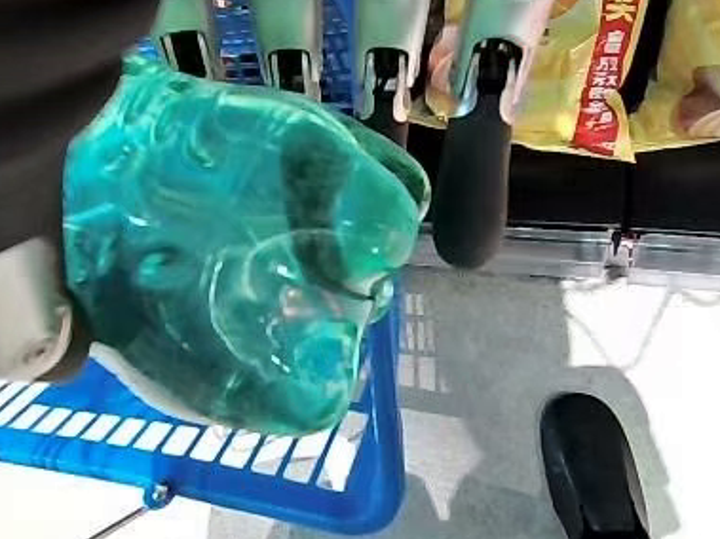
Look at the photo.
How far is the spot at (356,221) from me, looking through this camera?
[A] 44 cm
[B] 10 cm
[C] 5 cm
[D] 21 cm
B
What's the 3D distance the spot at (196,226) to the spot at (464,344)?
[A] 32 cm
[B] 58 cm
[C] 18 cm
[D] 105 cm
B
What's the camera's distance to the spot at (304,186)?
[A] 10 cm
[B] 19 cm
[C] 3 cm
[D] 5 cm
A
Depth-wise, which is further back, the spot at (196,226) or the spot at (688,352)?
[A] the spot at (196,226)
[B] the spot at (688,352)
B
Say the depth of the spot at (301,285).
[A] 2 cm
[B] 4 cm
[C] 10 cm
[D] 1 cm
C
